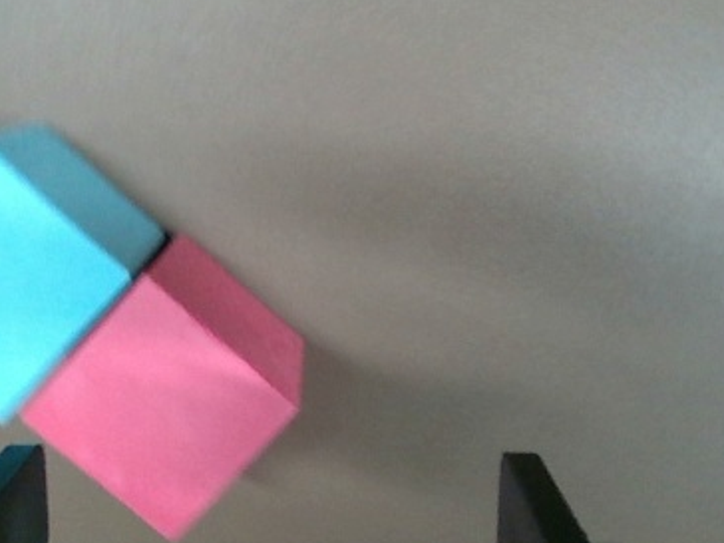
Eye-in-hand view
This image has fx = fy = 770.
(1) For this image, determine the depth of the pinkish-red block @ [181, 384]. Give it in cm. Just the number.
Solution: 22.9
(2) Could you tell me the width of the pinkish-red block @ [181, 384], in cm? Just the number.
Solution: 7.8
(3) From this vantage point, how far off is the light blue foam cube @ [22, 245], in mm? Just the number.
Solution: 220
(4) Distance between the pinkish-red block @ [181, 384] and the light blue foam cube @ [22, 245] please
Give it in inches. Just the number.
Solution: 2.4
